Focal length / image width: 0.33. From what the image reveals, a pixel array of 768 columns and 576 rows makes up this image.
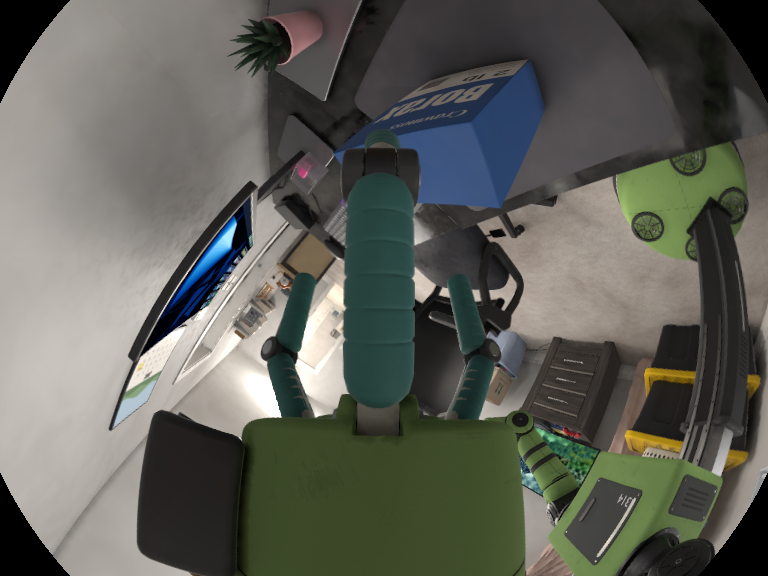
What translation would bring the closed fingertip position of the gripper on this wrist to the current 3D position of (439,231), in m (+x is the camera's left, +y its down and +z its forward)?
(-0.125, -0.105, 0.422)

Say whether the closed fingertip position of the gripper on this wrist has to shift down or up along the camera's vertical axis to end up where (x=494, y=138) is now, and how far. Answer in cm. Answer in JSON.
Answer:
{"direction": "up", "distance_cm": 6.6}

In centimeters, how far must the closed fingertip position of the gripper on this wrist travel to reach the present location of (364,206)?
8.6

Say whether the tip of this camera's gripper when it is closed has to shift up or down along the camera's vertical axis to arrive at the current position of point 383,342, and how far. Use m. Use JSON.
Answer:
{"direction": "down", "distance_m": 0.030}

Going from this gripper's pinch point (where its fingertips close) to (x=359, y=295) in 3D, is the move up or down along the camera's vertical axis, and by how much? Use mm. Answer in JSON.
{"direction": "down", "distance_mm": 22}

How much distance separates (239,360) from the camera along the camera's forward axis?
455.2cm

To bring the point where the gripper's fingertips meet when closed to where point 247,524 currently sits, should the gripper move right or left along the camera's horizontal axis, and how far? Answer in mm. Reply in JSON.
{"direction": "left", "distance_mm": 26}

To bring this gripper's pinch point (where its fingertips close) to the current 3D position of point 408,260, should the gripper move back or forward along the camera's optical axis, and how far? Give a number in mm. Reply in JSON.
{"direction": "back", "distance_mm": 85}

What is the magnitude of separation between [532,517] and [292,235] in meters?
3.647

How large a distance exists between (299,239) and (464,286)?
3.330 metres

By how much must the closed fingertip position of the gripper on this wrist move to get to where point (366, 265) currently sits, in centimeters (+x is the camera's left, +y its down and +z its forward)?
(0.2, 1.7, -8.7)

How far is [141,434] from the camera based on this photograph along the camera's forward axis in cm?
101.1

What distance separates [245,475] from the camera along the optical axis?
0.039 m

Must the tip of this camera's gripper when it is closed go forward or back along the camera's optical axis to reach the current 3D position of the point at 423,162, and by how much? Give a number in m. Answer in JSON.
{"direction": "forward", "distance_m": 0.018}

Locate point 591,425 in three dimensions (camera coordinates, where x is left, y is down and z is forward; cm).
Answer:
(-157.5, 104.4, 129.8)

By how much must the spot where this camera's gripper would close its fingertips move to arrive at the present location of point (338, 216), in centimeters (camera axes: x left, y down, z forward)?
(13.8, -19.8, 62.6)

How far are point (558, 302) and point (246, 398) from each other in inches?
161.23

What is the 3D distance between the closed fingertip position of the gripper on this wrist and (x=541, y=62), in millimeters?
252

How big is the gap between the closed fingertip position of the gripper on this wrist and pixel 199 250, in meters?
0.243

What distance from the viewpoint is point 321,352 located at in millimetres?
10168
